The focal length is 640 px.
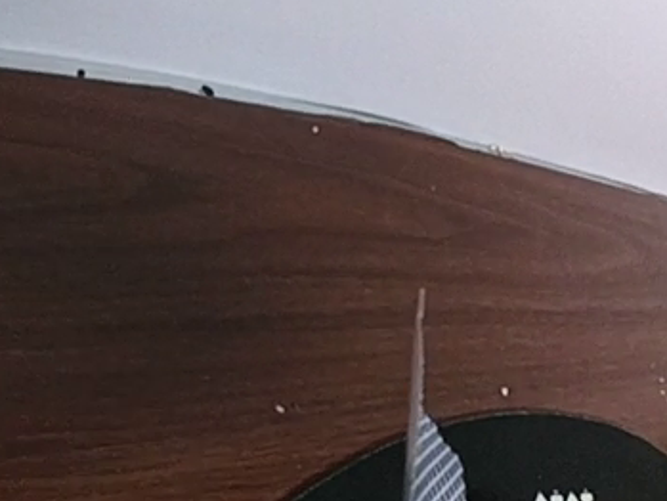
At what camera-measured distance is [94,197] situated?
21.3cm

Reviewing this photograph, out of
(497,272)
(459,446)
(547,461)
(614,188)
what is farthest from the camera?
(614,188)

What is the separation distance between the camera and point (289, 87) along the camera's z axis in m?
0.288

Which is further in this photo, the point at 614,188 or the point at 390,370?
the point at 614,188

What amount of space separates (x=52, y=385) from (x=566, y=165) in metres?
0.342

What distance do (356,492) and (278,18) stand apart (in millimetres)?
184

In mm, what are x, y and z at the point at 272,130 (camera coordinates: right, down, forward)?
(-26, -51, 271)

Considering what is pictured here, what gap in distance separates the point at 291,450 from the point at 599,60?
251 millimetres

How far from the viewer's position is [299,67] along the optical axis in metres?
0.278

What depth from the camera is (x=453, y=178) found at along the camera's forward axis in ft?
1.059

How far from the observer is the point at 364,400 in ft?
0.761

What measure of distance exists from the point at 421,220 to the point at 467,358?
0.221 feet

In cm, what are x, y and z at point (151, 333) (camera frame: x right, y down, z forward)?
(-5.9, 2.6, 20.2)

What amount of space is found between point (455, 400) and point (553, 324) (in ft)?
0.289

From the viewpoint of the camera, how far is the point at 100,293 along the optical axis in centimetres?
19.9

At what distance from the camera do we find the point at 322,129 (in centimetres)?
28.8

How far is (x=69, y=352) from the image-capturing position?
0.184 metres

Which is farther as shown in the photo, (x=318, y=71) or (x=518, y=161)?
(x=518, y=161)

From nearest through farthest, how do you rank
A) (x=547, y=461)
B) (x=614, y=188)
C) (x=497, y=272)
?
(x=547, y=461), (x=497, y=272), (x=614, y=188)

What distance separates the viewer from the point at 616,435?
0.965 feet

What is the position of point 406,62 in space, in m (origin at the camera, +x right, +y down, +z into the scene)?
(0.033, -0.088, 0.290)

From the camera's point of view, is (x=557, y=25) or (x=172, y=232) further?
(x=557, y=25)

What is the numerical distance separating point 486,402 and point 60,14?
0.762ft
